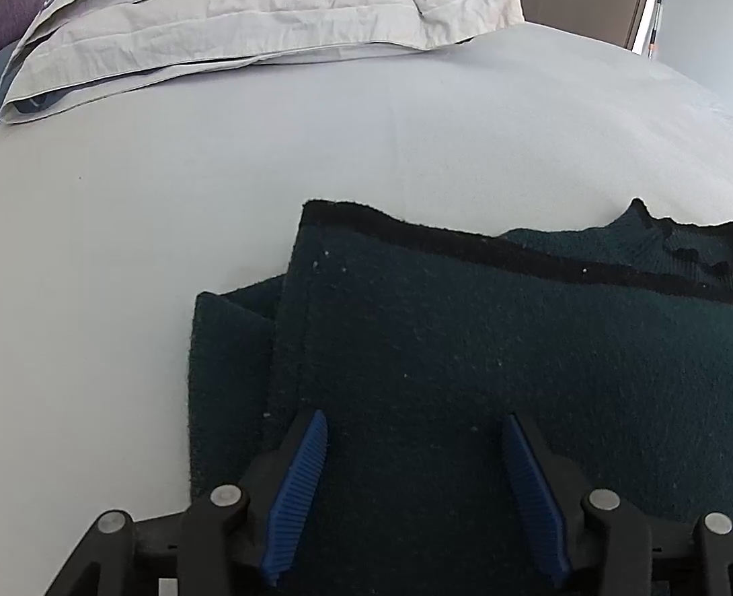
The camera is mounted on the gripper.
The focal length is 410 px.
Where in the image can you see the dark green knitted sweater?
(580, 385)
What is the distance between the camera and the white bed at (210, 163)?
244 millimetres.
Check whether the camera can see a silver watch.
nope
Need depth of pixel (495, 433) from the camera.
About 108 millimetres from the camera.
